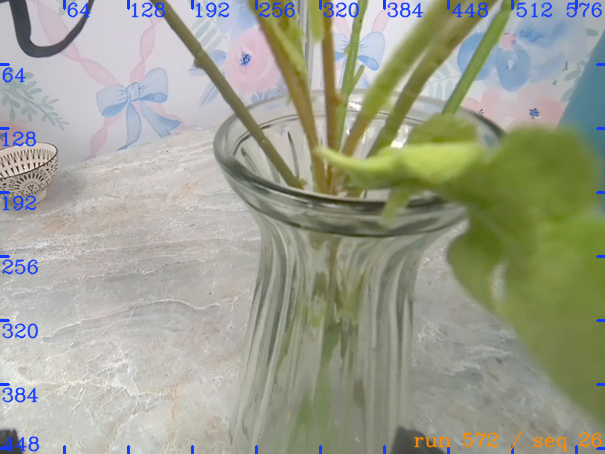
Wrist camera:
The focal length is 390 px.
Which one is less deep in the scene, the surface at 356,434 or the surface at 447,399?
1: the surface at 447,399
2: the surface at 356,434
2: the surface at 356,434
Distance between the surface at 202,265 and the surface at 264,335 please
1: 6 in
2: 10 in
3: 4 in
2: 10 in
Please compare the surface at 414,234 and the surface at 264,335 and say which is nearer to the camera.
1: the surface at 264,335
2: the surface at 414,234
2: the surface at 414,234
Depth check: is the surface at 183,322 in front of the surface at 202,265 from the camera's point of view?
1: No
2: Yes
2: Yes
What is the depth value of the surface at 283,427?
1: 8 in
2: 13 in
1: 8 in
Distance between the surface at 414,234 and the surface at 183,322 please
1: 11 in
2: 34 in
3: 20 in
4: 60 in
1: 11 in
